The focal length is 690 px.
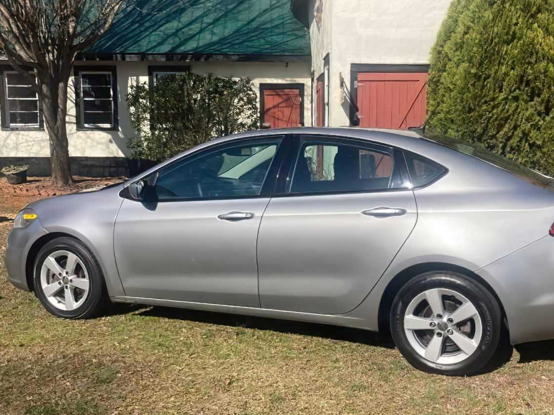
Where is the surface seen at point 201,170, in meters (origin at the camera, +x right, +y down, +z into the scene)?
(-0.56, -0.27, 5.18)

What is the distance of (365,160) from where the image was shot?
4591 mm

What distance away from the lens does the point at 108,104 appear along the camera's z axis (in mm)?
17381

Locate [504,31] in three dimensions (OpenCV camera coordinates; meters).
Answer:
(3.02, -2.34, 9.15)

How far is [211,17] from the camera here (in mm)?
17968

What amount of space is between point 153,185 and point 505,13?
20.1ft

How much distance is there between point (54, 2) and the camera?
13.9 metres

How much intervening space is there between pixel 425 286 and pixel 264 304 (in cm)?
117

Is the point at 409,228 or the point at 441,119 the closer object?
the point at 409,228

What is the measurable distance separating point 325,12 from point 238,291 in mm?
8757

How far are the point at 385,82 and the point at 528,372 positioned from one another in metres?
7.40

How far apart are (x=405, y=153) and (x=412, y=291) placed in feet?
2.97

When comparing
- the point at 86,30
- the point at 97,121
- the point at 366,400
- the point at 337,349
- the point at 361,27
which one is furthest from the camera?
the point at 97,121

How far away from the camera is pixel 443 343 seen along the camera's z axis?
13.8 feet

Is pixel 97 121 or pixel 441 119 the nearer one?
pixel 441 119

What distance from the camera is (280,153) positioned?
16.0ft

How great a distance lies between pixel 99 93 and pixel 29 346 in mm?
13361

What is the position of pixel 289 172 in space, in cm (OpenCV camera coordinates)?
(9, -24, 479)

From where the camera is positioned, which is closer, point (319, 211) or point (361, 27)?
point (319, 211)

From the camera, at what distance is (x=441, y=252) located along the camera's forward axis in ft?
13.5

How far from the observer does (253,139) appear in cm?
502

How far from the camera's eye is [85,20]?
1766cm

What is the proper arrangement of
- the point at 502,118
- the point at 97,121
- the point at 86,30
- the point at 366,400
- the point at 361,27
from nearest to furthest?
the point at 366,400
the point at 502,118
the point at 361,27
the point at 86,30
the point at 97,121
